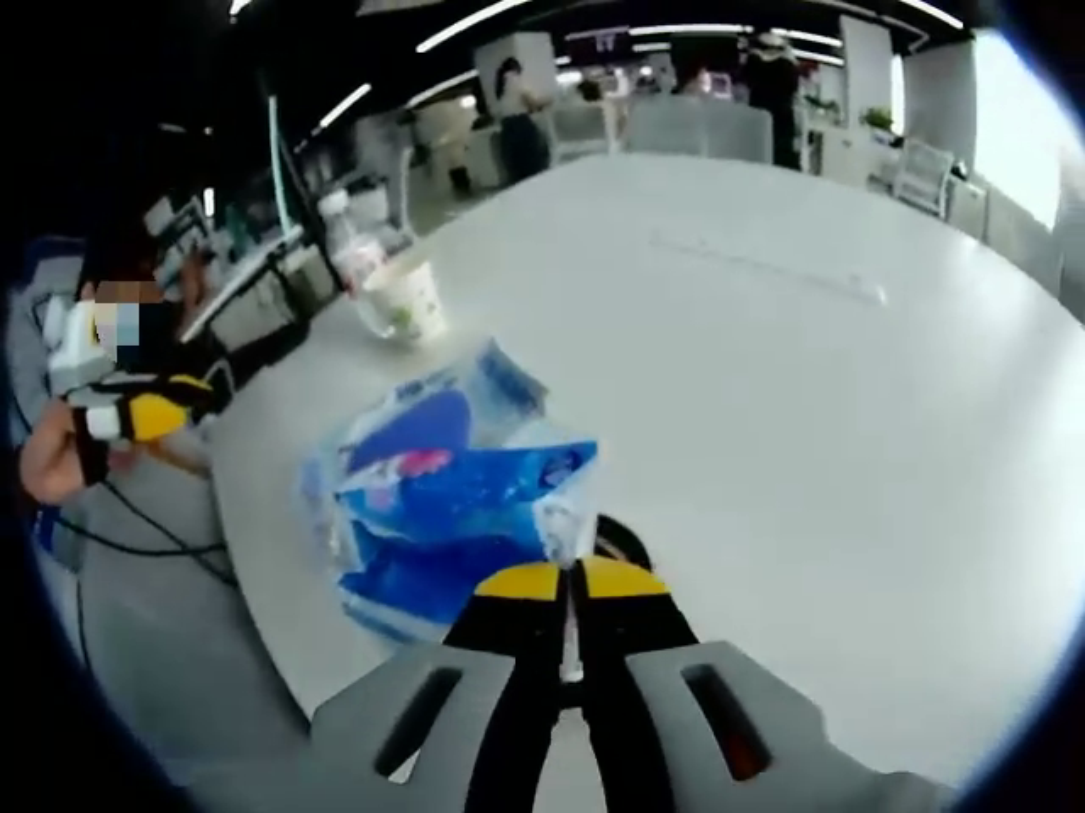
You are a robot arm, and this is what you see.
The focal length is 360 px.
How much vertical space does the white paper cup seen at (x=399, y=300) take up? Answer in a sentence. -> Its top is 79 millimeters up.
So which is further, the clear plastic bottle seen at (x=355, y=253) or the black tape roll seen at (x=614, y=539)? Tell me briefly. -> Probably the clear plastic bottle.
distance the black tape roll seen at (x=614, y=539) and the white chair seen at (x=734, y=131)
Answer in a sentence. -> My estimate is 1042 millimeters.
